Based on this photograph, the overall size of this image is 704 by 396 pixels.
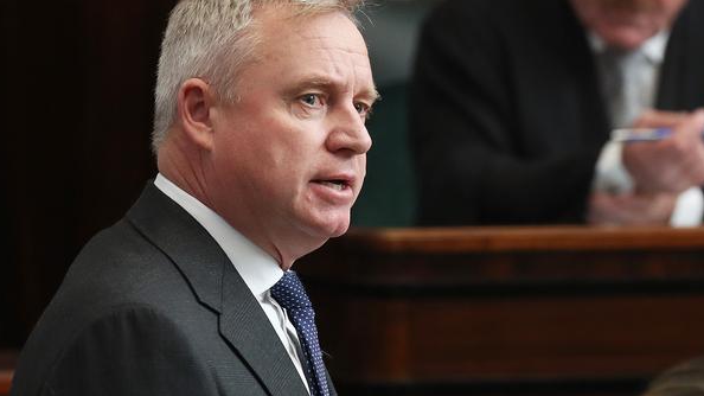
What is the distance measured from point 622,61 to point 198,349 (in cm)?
564

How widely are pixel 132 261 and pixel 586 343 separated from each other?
3.90 meters

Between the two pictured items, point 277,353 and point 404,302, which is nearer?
point 277,353

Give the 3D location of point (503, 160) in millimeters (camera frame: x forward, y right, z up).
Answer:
(8293, 294, 73)

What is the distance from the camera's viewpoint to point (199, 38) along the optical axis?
3.55 metres

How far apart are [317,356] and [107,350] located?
509mm

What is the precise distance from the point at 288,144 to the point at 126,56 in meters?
7.35

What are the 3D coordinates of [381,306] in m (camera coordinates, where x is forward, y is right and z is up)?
(7.19, 0.05, -0.18)

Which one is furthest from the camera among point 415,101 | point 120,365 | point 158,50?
point 158,50

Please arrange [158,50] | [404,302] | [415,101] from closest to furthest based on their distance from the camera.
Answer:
[404,302]
[415,101]
[158,50]

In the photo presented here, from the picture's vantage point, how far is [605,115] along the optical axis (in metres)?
8.83

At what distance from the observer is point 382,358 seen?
7171 mm

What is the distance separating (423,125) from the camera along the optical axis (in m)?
8.80

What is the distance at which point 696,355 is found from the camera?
735 centimetres

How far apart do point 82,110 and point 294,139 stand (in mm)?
7374

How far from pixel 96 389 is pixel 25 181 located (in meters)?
7.55

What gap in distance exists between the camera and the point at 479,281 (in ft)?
23.8

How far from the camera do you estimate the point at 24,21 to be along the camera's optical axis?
424 inches

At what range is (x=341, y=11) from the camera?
11.8 ft

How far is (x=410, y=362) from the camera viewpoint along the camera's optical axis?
7201 mm

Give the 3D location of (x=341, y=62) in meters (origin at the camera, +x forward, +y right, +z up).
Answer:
(3.54, -0.01, 0.11)

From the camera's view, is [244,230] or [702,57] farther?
[702,57]

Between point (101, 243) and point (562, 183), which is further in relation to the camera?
point (562, 183)
